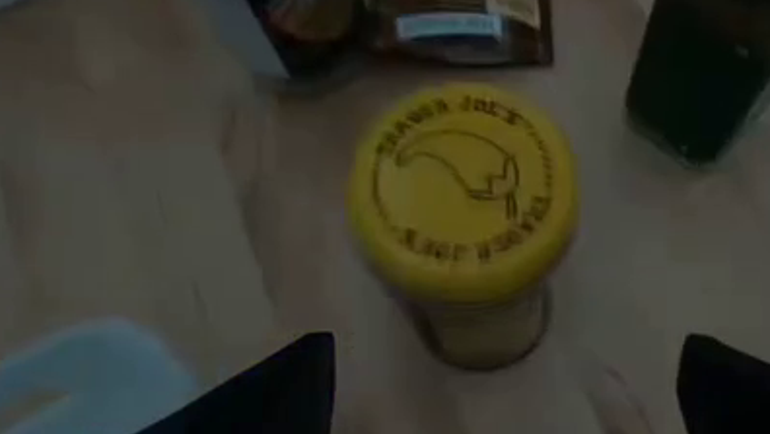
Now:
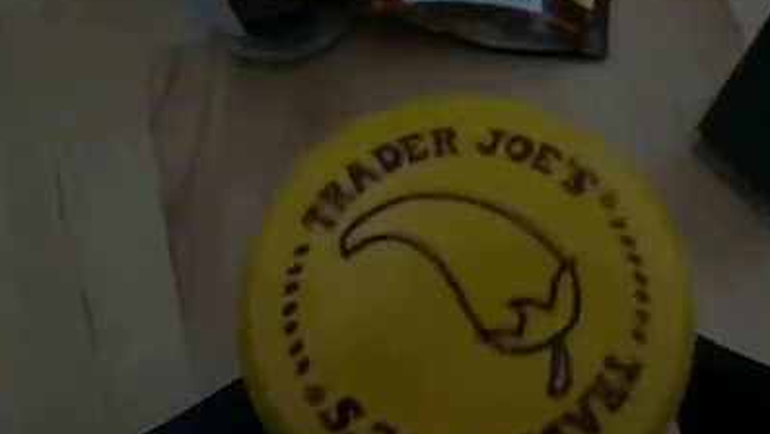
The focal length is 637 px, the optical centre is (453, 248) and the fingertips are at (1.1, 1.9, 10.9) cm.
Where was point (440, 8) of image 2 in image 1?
[426, 40]
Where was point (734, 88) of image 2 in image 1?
[639, 72]
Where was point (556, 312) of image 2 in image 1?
[507, 180]
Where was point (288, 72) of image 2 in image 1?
[319, 102]
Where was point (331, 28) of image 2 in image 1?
[349, 65]
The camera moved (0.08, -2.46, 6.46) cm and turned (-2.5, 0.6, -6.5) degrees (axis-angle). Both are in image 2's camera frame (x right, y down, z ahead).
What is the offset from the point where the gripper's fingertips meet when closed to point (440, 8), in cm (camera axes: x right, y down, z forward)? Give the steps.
Match in image 1: (426, 40)
Lens distortion: small
Without the rotation = (426, 40) rotated by (2.5, -0.6, 6.5) degrees = (445, 7)
Shift in x = 445 − 440 = 5 px, too small to triangulate
Depth ≈ 18.7 cm
Right of the camera = (x − centre x) × depth ÷ focal length = (440 − 453) × 18.7 ÷ 637 = -0.4 cm
Down from the camera = (y − centre y) × depth ÷ focal length = (8 − 248) × 18.7 ÷ 637 = -7.0 cm
Offset = (right, down, depth) − fingertips = (-0.4, -7.0, 18.7) − (1.1, 1.9, 10.9) = (-1.5, -8.9, 7.8) cm
Would the fingertips close on that exact spot? no
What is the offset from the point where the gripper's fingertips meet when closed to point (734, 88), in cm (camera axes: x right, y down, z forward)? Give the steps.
Match in image 1: (639, 72)
Lens distortion: small
Without the rotation = (639, 72) rotated by (2.5, -0.6, 6.5) degrees = (655, 65)
Shift in x = 655 − 734 = -79 px
Pixels from centre = 655 − 453 = 202 px
Depth = (focal length × move right − pixels from centre × move ahead) ÷ shift = (637 × 0.08 − 202 × 6.46) ÷ (-79) = (50.96 − 1304.92) ÷ (-79) = -1253.96 ÷ (-79) = 15.9 cm
Right of the camera = (x − centre x) × depth ÷ focal length = (734 − 453) × 15.9 ÷ 637 = 7.0 cm
Down from the camera = (y − centre y) × depth ÷ focal length = (88 − 248) × 15.9 ÷ 637 = -4.0 cm
Offset = (right, down, depth) − fingertips = (7.0, -4.0, 15.9) − (1.1, 1.9, 10.9) = (5.9, -5.9, 5.0) cm
Would the fingertips close on that exact spot? no
